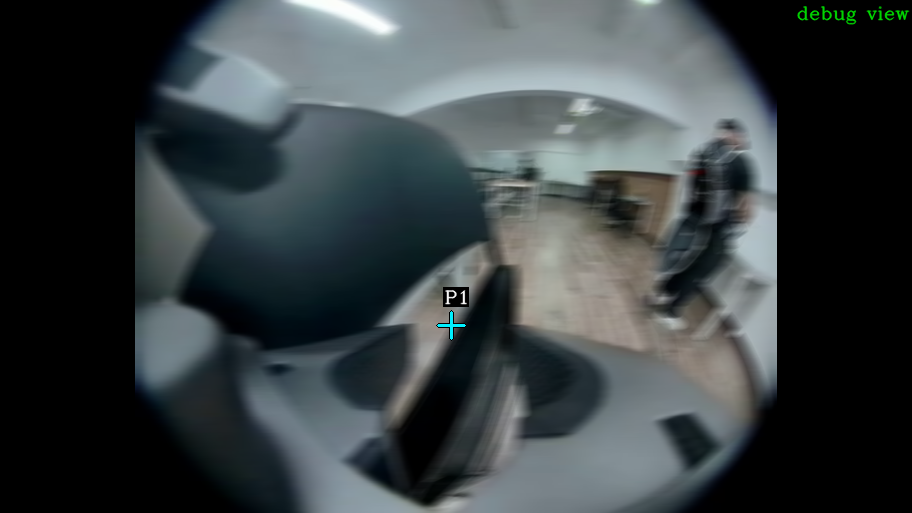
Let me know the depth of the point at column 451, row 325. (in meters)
1.023
